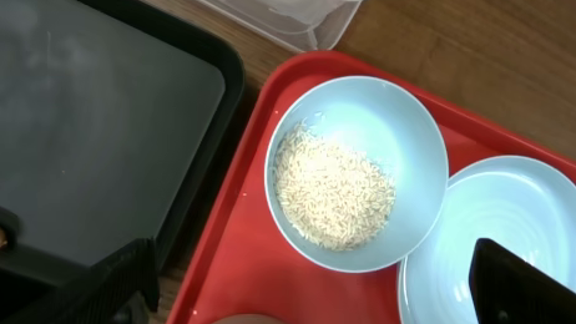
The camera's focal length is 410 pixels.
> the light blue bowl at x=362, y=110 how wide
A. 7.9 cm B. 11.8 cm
B
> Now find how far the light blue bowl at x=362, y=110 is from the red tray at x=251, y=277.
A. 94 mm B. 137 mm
B
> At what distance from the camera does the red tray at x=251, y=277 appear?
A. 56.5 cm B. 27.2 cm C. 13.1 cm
B
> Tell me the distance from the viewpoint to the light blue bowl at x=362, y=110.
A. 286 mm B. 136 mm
A
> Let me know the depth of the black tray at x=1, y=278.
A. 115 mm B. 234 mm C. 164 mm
B
